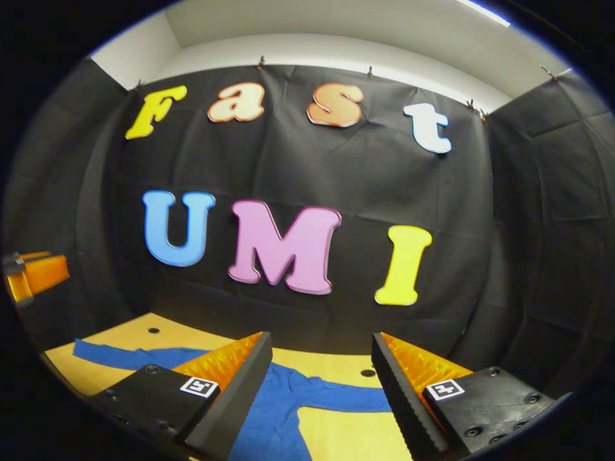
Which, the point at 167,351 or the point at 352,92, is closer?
the point at 167,351

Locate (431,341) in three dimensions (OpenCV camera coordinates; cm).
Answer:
(52.2, 53.8, 71.0)

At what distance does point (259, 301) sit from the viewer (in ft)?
2.46

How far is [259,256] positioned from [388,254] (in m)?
0.44

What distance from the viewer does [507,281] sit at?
0.56 meters

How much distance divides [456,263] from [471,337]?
15.83 inches

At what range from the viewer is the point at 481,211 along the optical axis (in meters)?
0.69

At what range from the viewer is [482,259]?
68.5 centimetres

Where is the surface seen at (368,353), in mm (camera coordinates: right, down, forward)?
(244, 579, 752)

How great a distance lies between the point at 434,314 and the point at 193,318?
1011 millimetres

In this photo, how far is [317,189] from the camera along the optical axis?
0.71 meters

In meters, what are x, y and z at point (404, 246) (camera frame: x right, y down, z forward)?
(0.336, 0.062, 0.708)

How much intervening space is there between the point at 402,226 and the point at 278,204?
1.417 feet

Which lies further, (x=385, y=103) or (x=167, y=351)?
(x=385, y=103)

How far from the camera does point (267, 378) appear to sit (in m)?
0.55

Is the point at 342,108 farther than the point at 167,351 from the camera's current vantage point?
Yes

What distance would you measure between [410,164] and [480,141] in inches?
18.32

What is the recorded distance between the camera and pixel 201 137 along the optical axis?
0.73 meters

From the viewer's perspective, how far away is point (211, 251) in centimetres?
74.7

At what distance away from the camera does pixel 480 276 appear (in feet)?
2.25

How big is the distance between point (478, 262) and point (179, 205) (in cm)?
119.4
